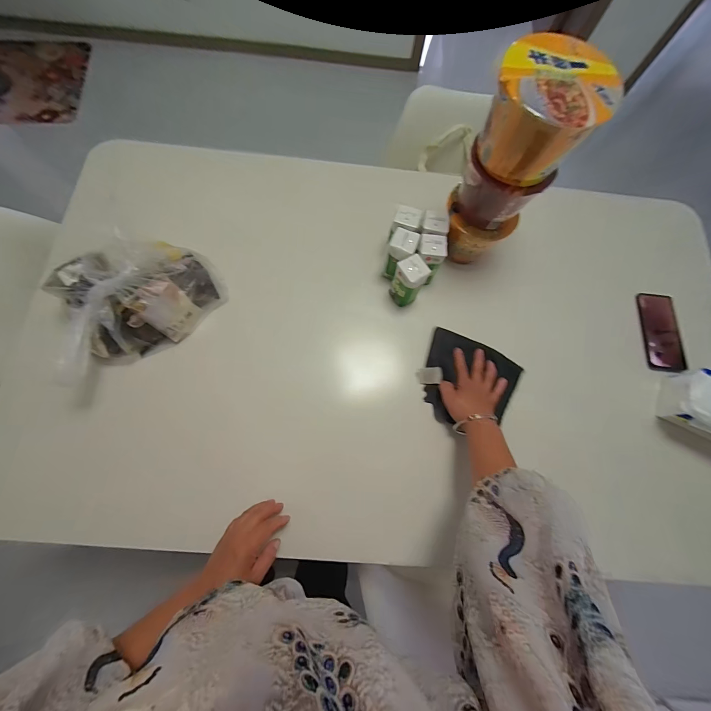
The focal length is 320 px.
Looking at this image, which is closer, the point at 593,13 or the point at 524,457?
the point at 524,457

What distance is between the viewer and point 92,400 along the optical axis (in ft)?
1.832

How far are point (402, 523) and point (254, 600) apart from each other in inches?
12.43

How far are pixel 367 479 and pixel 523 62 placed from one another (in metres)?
0.659

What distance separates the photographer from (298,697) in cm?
20.0

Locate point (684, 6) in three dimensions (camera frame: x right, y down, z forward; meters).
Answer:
(1.664, -1.766, 1.593)

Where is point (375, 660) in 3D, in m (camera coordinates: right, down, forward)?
(0.016, 0.241, 0.249)

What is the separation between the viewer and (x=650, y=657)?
126.1cm

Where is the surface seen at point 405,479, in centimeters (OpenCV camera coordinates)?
(9.3, 23.1, 58.8)

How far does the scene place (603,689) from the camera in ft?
0.635

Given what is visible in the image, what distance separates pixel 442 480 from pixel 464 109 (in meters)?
0.802

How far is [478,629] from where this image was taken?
280 mm

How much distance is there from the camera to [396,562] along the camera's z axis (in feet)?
1.777

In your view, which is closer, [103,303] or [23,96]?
[103,303]

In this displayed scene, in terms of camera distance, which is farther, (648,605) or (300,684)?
(648,605)

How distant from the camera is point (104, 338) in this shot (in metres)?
0.517

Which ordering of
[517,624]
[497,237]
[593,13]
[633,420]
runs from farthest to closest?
[593,13] > [633,420] > [497,237] > [517,624]

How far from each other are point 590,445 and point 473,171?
0.832 meters

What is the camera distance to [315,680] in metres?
0.205

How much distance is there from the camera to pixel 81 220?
647mm

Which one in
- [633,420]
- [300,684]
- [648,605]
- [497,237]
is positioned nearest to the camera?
[300,684]

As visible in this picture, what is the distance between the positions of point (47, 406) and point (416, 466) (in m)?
0.665

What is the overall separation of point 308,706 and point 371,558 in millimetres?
398
